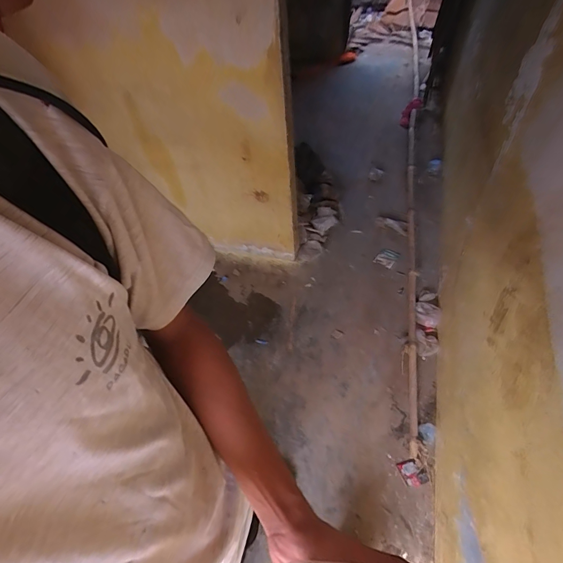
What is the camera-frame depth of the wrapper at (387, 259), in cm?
191.0
